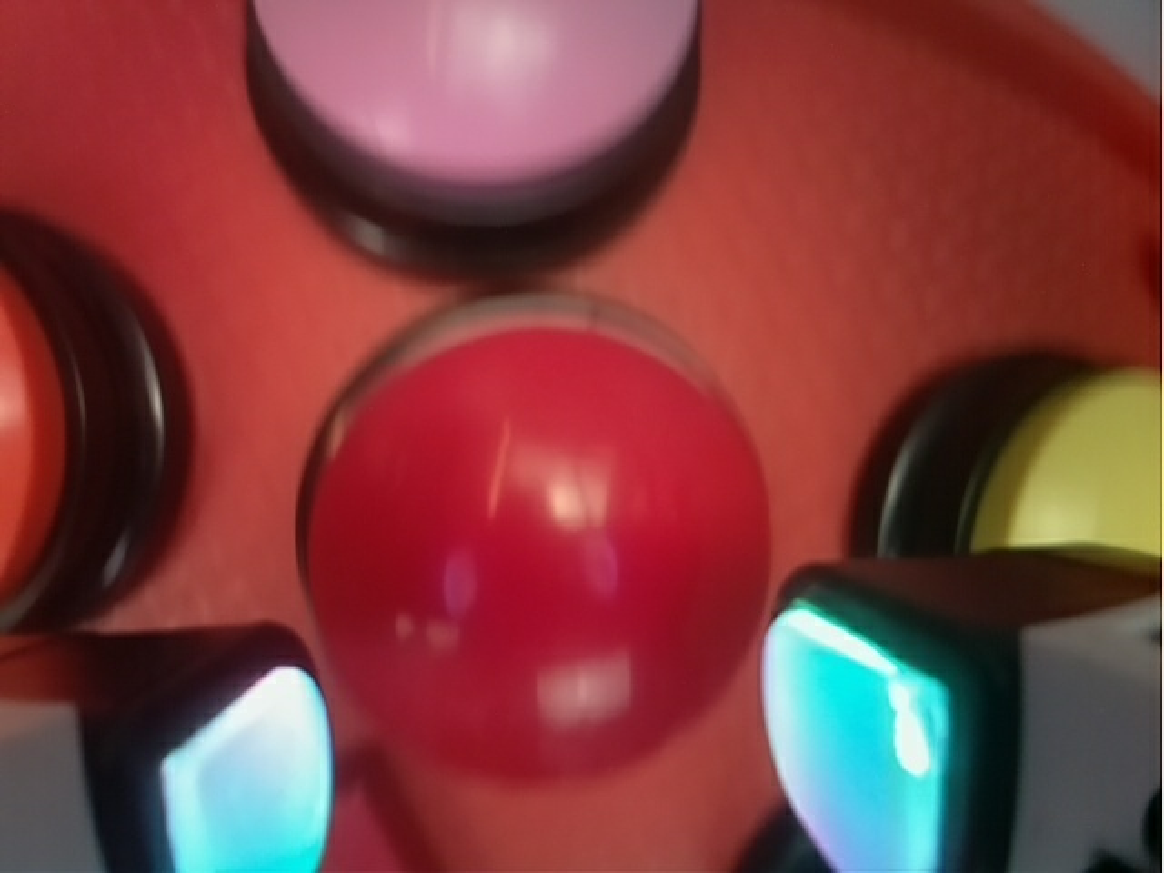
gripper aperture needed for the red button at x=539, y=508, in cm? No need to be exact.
About 7 centimeters
